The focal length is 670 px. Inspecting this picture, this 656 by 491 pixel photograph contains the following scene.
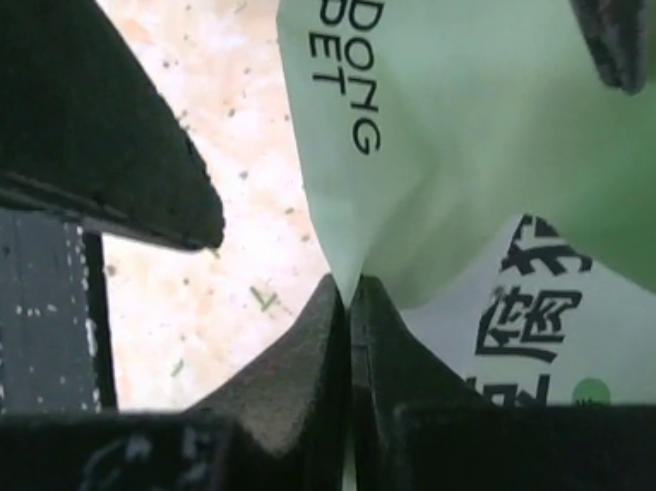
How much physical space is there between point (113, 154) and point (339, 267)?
0.045m

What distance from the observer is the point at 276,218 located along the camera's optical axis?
34.5 centimetres

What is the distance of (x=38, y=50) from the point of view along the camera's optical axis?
0.299 ft

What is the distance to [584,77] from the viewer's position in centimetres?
10.9

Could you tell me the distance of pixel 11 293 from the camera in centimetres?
38.4

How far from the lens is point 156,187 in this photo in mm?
105

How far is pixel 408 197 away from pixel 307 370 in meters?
0.047

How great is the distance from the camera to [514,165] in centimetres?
12.1

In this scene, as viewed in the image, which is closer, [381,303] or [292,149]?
[381,303]

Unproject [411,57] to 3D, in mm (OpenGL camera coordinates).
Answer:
(16, 35, -123)

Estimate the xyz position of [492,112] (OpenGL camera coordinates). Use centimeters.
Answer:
(3.0, 2.5, -12.1)

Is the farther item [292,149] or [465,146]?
[292,149]

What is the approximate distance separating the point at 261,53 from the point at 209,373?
16.8cm

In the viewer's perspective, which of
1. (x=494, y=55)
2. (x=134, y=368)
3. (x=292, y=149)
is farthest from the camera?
(x=134, y=368)

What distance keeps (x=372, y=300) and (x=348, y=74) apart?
1.66 inches

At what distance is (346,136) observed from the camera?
0.409ft

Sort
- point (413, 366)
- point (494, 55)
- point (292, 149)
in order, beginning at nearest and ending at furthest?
point (413, 366) → point (494, 55) → point (292, 149)

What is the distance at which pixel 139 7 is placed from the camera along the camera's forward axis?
0.365m

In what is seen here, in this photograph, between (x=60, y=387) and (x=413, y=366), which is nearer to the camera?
(x=413, y=366)

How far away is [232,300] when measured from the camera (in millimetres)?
353

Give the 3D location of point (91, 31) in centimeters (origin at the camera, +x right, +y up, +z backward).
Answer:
(-3.6, 3.2, -10.2)

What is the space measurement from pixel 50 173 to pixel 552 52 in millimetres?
81

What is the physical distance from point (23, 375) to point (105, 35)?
0.324 m
